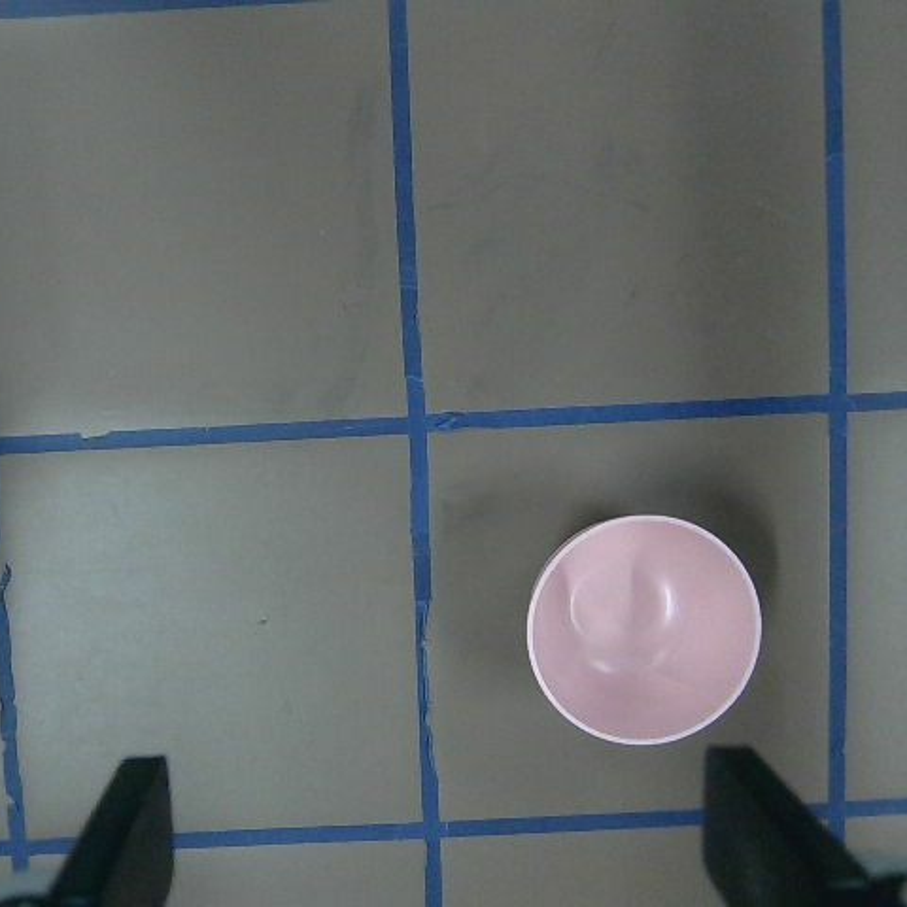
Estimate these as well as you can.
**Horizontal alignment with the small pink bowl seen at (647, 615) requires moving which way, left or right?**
That's right.

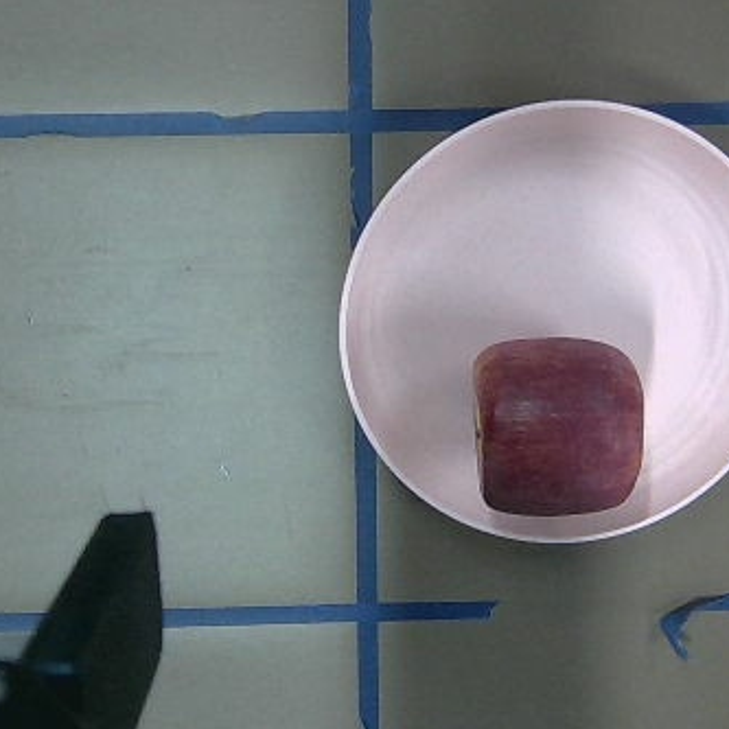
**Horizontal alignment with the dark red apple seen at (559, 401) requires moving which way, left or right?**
That's right.

